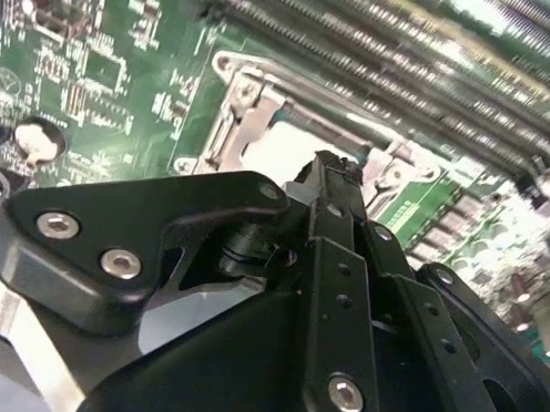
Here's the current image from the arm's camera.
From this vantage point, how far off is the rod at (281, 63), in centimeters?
16.7 cm from the camera.
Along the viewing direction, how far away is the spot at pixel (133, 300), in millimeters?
68 mm from the camera.
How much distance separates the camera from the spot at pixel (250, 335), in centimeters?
The camera is 7.4 cm from the spot at pixel (250, 335).
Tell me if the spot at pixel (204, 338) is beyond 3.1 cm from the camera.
Yep
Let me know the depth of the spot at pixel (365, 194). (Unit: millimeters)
Close to 188 mm.
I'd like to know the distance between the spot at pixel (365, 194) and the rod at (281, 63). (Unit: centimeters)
Best guess: 6.5 cm.
